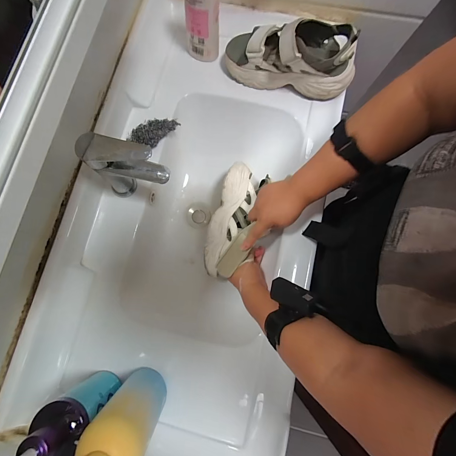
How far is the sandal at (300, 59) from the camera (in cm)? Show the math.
Opposite edges: (226, 46), (355, 66)
Real span ~ 25.9 cm
Apparent span = sqrt((355 - 226)**2 + (66 - 46)**2) = 131 px
Focal length ~ 250 px
Distance from the camera = focal length * real span / apparent span = 250 * 25.9 / 131 = 49.4 cm
